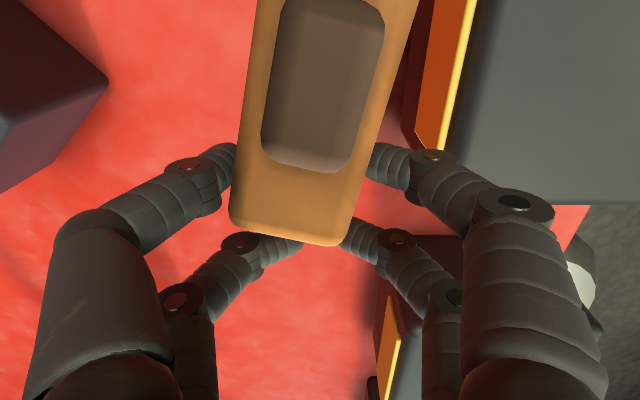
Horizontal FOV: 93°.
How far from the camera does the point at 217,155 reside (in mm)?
112

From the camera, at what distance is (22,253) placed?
16.66 inches

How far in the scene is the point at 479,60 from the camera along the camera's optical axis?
0.490 ft

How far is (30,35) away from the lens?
240 millimetres

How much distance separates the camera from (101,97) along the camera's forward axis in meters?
0.30

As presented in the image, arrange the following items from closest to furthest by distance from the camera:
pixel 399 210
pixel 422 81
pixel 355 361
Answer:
pixel 422 81
pixel 399 210
pixel 355 361

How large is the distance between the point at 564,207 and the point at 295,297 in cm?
37.0

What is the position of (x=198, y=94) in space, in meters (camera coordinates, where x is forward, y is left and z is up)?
(0.297, 0.119, 0.103)

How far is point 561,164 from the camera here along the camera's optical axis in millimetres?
176

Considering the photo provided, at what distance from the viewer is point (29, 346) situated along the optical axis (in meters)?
0.56

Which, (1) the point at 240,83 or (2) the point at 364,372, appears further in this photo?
(2) the point at 364,372

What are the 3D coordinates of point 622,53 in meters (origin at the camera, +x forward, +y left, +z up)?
(0.144, -0.143, 0.069)

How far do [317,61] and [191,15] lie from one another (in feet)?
0.80

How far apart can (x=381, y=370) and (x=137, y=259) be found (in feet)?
1.28

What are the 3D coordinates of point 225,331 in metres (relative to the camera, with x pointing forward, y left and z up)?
(0.514, 0.160, -0.223)

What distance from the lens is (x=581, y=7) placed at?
0.13 m

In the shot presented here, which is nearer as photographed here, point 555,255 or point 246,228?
point 555,255

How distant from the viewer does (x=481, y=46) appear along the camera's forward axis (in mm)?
146

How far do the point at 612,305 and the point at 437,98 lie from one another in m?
2.09

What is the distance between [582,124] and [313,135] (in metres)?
0.16

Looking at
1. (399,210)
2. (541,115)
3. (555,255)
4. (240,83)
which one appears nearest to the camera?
(555,255)

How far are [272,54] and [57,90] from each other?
0.23m

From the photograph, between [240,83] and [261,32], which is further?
[240,83]
